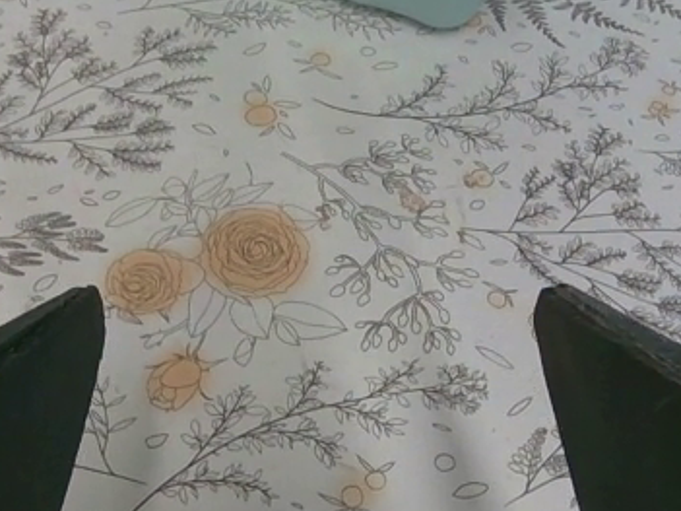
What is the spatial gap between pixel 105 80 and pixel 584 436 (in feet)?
0.84

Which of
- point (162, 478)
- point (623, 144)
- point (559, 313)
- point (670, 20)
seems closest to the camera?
point (559, 313)

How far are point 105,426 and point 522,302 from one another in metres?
0.15

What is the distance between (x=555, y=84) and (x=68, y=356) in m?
0.27

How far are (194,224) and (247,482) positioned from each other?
0.10 metres

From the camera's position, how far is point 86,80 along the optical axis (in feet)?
1.03

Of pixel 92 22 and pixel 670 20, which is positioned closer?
pixel 92 22

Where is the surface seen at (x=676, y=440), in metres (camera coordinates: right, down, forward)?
(0.041, 0.022, 0.095)

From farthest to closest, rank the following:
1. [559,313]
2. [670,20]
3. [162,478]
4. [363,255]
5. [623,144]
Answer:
[670,20] > [623,144] > [363,255] > [162,478] > [559,313]

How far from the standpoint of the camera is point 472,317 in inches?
10.81

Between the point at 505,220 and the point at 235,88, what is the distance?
0.411 ft

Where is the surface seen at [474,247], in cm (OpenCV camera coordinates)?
(5.1, -0.3, 29.0)

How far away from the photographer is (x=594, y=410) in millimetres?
122

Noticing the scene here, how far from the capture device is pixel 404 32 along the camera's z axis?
0.35 m

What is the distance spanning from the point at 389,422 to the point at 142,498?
0.263 feet

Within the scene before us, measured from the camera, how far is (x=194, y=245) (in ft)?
0.92

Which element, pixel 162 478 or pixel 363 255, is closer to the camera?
pixel 162 478

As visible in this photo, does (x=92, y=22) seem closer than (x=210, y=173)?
No

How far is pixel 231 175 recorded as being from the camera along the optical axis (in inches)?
11.69

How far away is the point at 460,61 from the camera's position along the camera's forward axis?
34.2 cm

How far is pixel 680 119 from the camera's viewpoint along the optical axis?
33.6 centimetres

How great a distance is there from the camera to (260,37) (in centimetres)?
33.9

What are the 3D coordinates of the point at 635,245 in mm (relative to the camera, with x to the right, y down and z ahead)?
(115, -4, 298)
